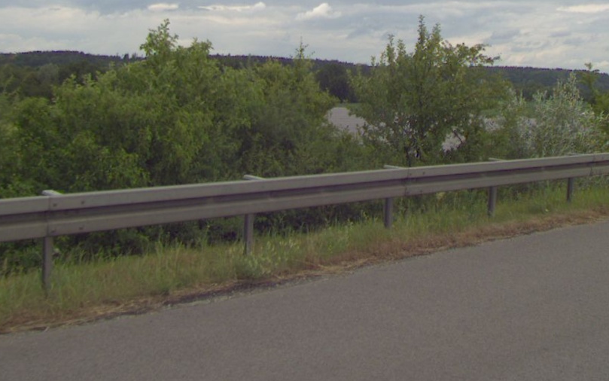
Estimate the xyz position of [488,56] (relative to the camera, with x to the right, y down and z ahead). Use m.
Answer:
(3.92, -2.76, 15.86)

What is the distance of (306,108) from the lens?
478 inches

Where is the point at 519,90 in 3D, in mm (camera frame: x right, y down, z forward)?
(5301, -2377, 18487)

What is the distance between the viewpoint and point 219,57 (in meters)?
11.8

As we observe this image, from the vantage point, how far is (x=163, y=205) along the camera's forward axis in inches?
242

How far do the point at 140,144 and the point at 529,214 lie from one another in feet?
15.8

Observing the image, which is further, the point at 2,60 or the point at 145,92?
the point at 145,92

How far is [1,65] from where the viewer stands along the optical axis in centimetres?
934

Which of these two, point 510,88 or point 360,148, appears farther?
point 510,88

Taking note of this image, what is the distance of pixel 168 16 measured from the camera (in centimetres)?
1078

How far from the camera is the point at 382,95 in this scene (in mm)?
14557

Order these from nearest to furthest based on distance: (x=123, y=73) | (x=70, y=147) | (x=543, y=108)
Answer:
(x=70, y=147), (x=123, y=73), (x=543, y=108)

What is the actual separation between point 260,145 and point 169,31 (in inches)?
90.3

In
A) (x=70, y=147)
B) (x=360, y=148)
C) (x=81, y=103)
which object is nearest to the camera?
(x=70, y=147)

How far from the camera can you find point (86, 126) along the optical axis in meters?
9.94

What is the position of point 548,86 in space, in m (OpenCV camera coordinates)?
(5.80, -2.40, 17.83)

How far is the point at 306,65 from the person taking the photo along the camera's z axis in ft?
51.0

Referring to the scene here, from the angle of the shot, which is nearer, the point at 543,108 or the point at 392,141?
the point at 392,141

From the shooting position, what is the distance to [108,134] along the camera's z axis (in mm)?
9732

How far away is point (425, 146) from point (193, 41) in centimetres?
486

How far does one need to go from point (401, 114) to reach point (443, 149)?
3.84ft

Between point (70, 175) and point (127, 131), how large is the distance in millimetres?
1100

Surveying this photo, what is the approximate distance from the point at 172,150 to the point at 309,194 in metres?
2.53
